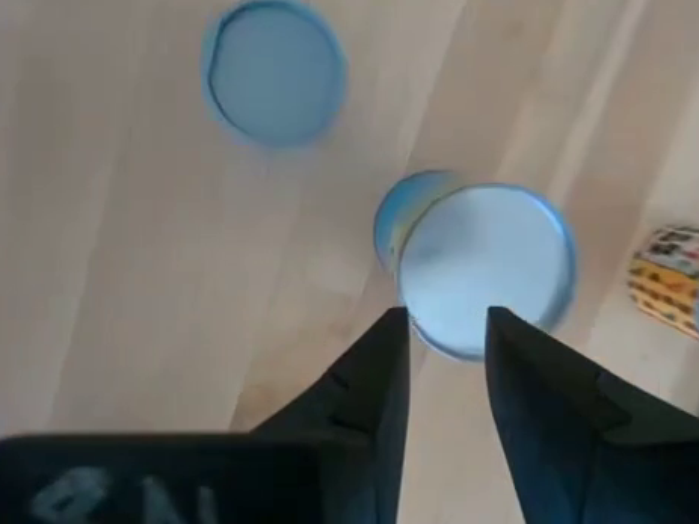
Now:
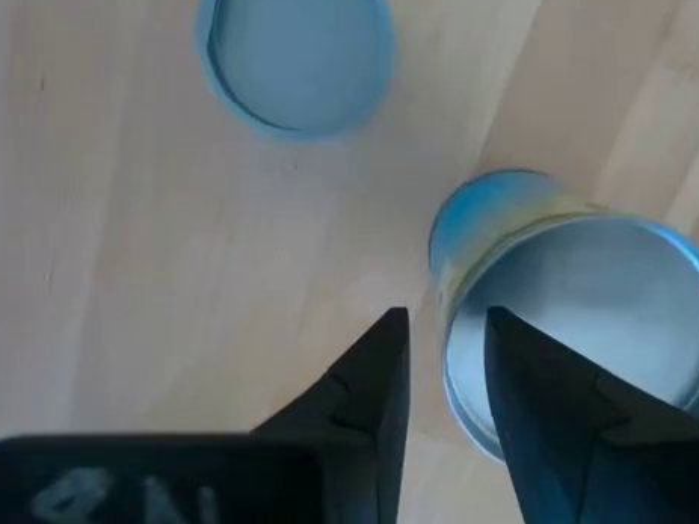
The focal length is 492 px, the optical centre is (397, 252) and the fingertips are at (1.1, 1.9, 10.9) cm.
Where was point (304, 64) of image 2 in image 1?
[278, 89]
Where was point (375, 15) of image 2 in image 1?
[333, 55]
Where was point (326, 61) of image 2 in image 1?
[295, 87]
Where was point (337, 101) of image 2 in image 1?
[304, 119]
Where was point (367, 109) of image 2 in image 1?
[327, 125]
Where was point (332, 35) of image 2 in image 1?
[300, 68]
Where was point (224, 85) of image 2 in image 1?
[217, 103]
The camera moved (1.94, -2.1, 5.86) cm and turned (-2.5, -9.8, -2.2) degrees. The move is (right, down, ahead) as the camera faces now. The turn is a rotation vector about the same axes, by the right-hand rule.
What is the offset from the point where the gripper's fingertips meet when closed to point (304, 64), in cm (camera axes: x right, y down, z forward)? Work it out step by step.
Same point in image 1: (278, 89)
Lens distortion: small
With the camera's turn undone = (278, 89) rotated by (2.5, 9.8, 2.2) degrees = (370, 66)
Disparity in x = 370 - 304 = 66 px
Pixels from centre = 370 - 397 = -27 px
Depth = (focal length × move right - pixels from centre × move ahead) / disparity = (492 × 1.94 - (-27) × 5.86) / 66 = (954.48 - (-158.22)) / 66 = 1112.7 / 66 = 16.9 cm
Right of the camera = (x - centre x) × depth / focal length = (304 - 397) × 16.9 / 492 = -3.2 cm
Down from the camera = (y - centre y) × depth / focal length = (64 - 252) × 16.9 / 492 = -6.5 cm
From the fingertips = (right, down, depth) - fingertips = (-3.2, -6.5, 16.9) - (1.1, 1.9, 10.9) = (-4.3, -8.4, 6.0) cm
Would the fingertips close on that exact spot? no
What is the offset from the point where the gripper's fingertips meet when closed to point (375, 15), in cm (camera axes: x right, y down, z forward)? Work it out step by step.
Same point in image 1: (333, 55)
Lens distortion: small
With the camera's turn undone = (333, 55) rotated by (2.5, 9.8, 2.2) degrees = (425, 30)
Disparity in x = 425 - 375 = 50 px
Pixels from centre = 425 - 397 = 28 px
Depth = (focal length × move right - pixels from centre × move ahead) / disparity = (492 × 1.94 - 28 × 5.86) / 50 = (954.48 - 164.08) / 50 = 790.4 / 50 = 15.8 cm
Right of the camera = (x - centre x) × depth / focal length = (375 - 397) × 15.8 / 492 = -0.7 cm
Down from the camera = (y - centre y) × depth / focal length = (15 - 252) × 15.8 / 492 = -7.6 cm
From the fingertips = (right, down, depth) - fingertips = (-0.7, -7.6, 15.8) - (1.1, 1.9, 10.9) = (-1.8, -9.5, 4.9) cm
Would the fingertips close on that exact spot? no
